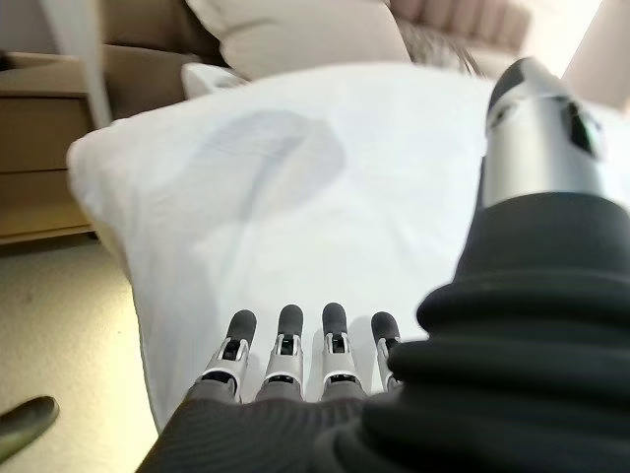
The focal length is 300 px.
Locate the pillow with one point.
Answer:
[295,35]

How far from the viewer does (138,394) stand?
47.7 cm

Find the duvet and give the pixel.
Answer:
(295, 178)
